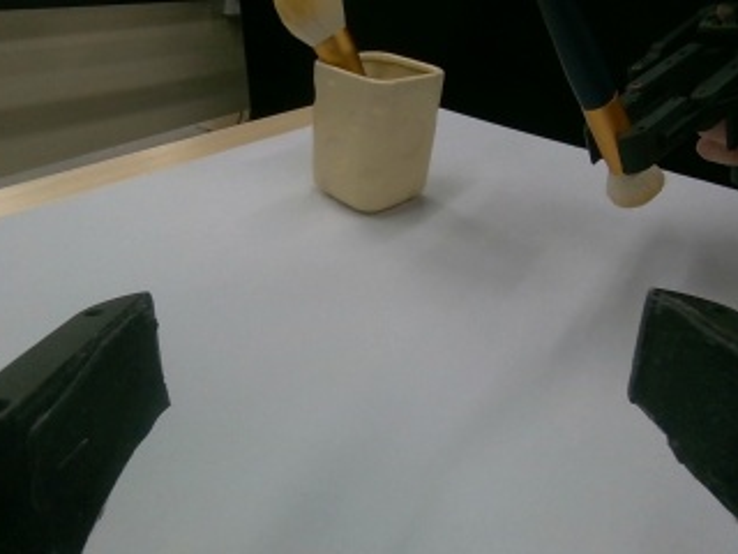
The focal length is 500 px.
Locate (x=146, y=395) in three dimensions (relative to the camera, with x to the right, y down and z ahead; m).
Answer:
(-0.039, 0.021, 0.085)

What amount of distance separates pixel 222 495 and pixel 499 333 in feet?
0.597

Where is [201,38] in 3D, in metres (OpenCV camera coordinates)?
(-0.529, -0.754, 1.552)

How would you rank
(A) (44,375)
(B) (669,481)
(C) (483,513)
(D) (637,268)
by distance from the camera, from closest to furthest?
(A) (44,375)
(C) (483,513)
(B) (669,481)
(D) (637,268)

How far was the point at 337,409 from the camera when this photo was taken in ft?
0.810

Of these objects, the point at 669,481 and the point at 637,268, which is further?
the point at 637,268

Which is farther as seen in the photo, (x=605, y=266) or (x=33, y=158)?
(x=33, y=158)

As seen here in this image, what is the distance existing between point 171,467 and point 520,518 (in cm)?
14.9

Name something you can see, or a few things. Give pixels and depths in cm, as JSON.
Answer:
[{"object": "cream cup", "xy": [372, 130], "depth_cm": 37.0}]

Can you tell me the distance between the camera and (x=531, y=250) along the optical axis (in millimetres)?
391

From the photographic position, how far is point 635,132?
0.256m

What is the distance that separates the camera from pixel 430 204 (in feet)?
1.444

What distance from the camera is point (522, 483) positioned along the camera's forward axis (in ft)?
0.735

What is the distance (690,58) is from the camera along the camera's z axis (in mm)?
291

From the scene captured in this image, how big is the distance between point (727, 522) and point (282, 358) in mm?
215

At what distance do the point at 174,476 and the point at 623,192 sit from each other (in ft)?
0.878

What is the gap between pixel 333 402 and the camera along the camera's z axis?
0.821 ft

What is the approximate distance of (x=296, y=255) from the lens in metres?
0.356
